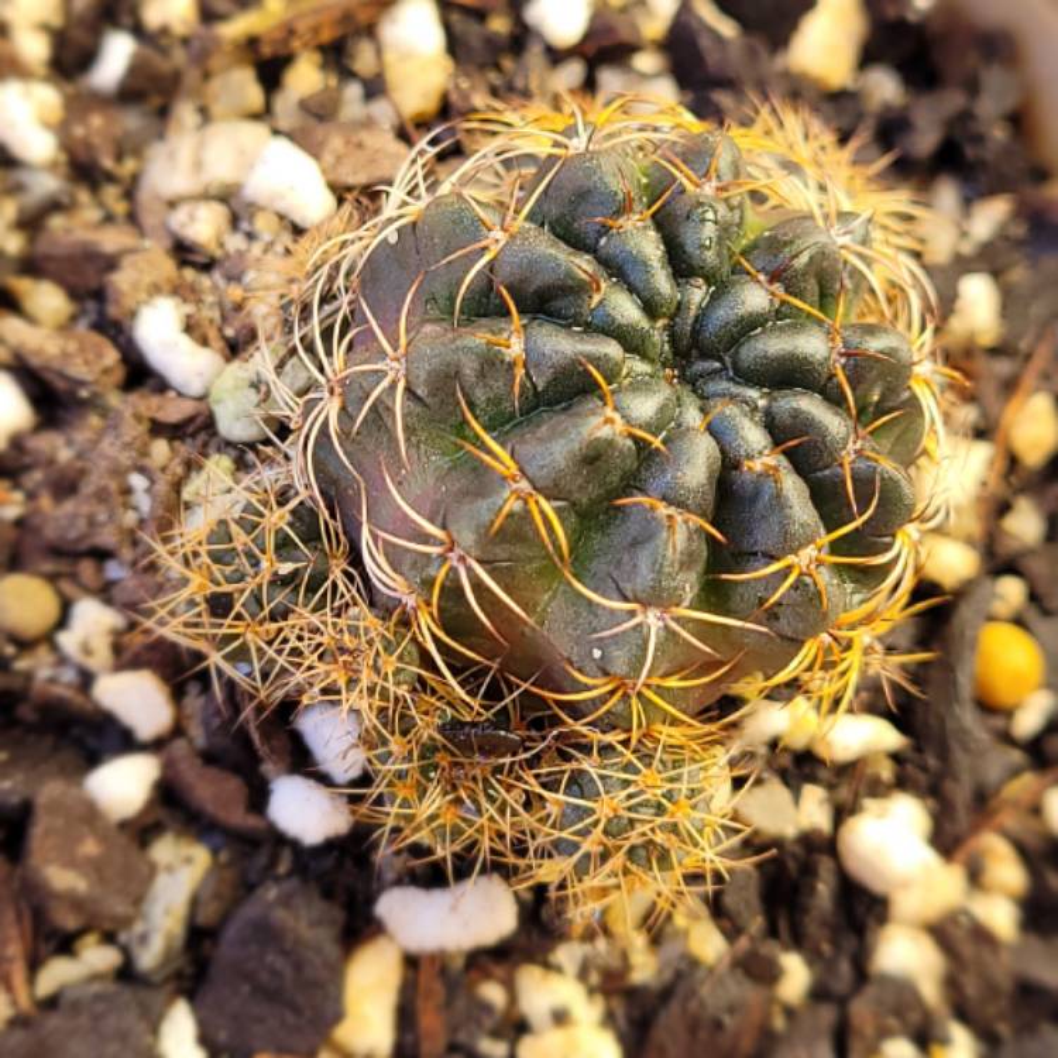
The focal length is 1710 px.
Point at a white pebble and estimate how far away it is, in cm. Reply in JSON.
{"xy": [167, 904], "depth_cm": 12.4}
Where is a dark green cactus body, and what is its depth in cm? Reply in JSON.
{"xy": [619, 426], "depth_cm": 10.1}
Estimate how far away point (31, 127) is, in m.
0.138
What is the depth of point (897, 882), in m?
0.129
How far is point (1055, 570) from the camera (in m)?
0.140
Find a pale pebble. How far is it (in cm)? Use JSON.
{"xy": [449, 914], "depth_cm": 12.3}
